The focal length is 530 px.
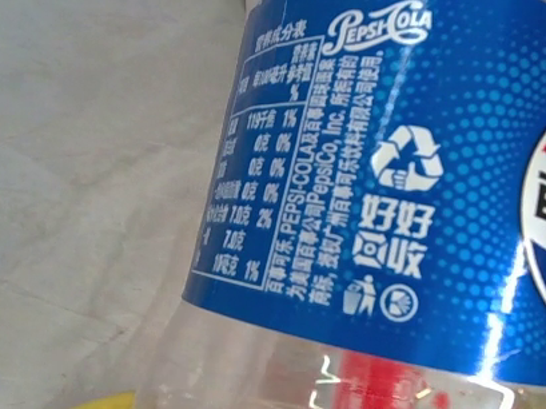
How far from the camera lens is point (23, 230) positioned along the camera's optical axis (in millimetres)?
266

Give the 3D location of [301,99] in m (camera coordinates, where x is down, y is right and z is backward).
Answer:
(-0.013, 0.004, -0.065)

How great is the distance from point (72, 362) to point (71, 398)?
0.63 inches

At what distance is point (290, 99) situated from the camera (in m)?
0.067

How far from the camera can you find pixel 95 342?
0.835ft

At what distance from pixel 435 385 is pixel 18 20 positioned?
33.6 centimetres

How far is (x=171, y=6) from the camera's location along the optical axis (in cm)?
37.5

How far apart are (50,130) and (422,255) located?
11.01 inches

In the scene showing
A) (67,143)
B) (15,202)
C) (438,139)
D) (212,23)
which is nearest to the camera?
(438,139)

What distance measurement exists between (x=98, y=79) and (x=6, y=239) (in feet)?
0.370

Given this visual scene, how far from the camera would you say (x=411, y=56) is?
0.059 metres

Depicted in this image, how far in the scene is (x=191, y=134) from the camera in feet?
1.087

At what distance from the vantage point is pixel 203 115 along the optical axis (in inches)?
13.46

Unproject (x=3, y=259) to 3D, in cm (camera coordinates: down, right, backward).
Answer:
(2.6, -12.6, -25.6)

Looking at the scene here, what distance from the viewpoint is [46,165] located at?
0.938ft

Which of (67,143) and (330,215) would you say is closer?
(330,215)

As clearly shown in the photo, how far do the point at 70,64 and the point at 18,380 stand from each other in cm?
17.9

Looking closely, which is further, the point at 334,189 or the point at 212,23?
the point at 212,23

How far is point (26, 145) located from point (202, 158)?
3.73 inches

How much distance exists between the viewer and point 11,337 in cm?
24.3

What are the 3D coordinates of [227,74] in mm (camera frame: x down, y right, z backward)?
(-89, -30, -367)

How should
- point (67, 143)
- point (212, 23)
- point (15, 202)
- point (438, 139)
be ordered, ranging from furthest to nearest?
1. point (212, 23)
2. point (67, 143)
3. point (15, 202)
4. point (438, 139)

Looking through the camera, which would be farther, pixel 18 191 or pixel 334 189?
pixel 18 191
